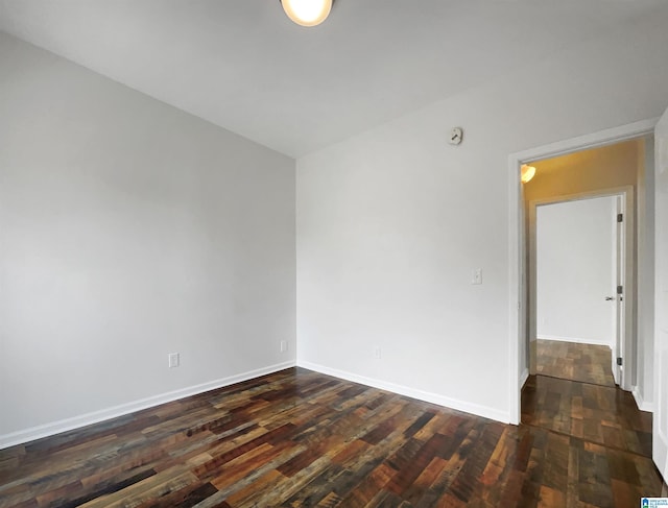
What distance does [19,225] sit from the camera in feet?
7.09

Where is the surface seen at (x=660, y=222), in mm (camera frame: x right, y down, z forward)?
(1930, -185, 1849)

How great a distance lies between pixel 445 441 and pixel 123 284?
9.12 ft

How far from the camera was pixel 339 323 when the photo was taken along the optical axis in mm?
3584

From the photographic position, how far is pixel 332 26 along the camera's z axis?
199cm

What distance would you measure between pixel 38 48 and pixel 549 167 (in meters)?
4.70

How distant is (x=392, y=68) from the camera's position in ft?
7.82

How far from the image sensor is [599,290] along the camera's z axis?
517 centimetres

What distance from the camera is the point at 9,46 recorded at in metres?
2.15

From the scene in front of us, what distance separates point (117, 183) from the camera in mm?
2609

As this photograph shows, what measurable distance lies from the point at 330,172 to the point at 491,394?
2.77m

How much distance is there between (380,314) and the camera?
3.21 metres

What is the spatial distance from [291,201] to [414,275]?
1.93 metres

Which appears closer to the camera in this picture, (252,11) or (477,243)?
(252,11)

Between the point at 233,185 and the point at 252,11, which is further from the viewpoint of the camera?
the point at 233,185

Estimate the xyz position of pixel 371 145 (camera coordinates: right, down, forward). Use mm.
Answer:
(395, -1158, 3332)

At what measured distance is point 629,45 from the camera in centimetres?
197

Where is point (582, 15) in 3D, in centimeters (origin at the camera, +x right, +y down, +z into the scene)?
(150, -144, 188)

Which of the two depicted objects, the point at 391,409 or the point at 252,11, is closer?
the point at 252,11

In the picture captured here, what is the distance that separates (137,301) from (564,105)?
3.67 metres

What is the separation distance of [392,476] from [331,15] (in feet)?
9.06

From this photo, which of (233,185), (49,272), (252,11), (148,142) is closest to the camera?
(252,11)

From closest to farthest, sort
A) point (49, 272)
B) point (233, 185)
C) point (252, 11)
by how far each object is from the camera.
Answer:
point (252, 11) → point (49, 272) → point (233, 185)
